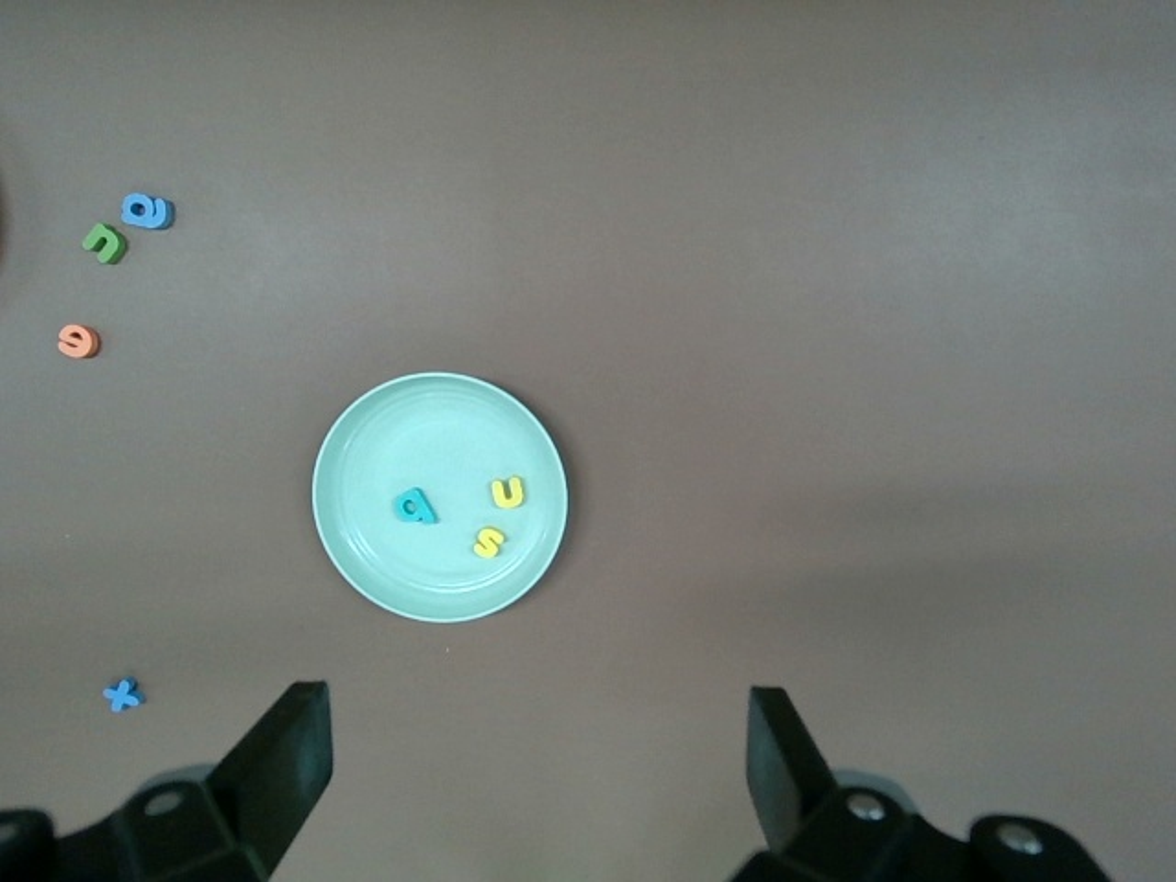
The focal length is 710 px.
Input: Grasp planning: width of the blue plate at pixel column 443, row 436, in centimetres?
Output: Looks like 19.7 centimetres.
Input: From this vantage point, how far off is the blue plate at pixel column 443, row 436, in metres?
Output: Estimated at 0.564 metres.
